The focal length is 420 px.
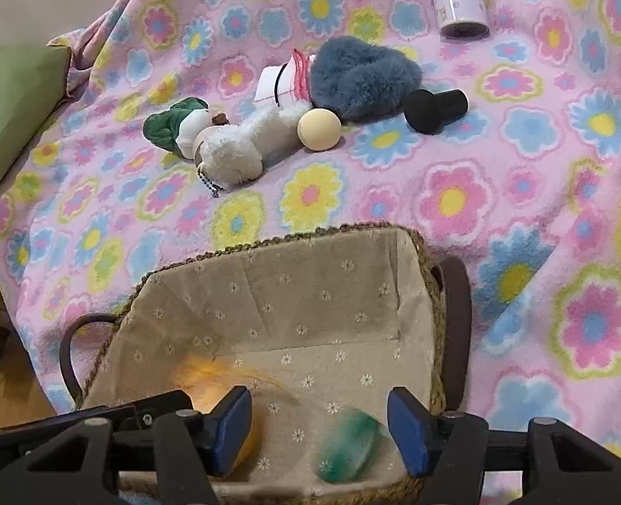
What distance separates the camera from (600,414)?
208mm

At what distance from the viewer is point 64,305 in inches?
15.55

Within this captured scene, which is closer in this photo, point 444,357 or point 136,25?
point 444,357

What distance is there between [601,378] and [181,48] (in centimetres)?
65.6

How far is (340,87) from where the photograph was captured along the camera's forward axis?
0.366 meters

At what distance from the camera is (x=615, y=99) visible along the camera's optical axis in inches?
10.17

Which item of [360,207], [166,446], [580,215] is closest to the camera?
[166,446]

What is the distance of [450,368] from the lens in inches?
7.13

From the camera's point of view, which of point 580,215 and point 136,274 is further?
point 136,274

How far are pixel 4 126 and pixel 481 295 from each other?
0.673m

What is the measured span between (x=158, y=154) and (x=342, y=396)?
0.388 m

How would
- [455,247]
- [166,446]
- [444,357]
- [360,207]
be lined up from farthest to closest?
[360,207] > [455,247] > [444,357] > [166,446]

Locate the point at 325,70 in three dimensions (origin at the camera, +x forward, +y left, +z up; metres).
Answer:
(0.375, -0.013, 0.174)

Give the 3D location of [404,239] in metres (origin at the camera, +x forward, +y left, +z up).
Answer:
(0.269, -0.061, 0.009)

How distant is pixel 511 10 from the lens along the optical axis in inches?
15.46

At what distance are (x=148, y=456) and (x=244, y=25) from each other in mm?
583

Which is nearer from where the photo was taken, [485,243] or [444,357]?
[444,357]

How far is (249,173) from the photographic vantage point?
1.177ft

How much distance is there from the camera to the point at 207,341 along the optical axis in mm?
366

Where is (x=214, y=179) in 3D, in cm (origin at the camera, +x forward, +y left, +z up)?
(36.4, 8.5, 6.6)

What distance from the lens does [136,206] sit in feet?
1.411

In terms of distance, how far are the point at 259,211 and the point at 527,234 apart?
0.207 m

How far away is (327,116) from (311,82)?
0.060m
